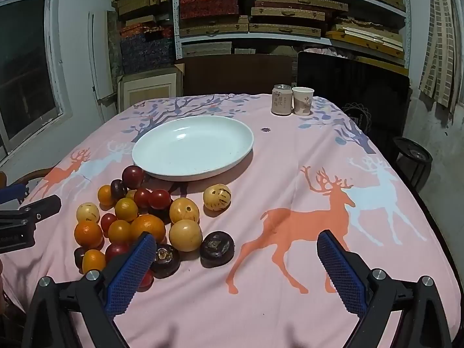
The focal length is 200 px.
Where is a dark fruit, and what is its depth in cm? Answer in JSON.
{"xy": [217, 249], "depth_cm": 21.8}
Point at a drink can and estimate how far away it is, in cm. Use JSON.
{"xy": [282, 93], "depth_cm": 56.3}
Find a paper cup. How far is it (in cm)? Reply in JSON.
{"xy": [302, 95], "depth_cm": 56.5}
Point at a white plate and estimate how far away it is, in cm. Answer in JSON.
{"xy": [197, 147], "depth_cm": 43.6}
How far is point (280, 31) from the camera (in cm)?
115.4
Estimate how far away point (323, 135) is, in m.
0.47
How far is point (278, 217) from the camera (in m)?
0.27
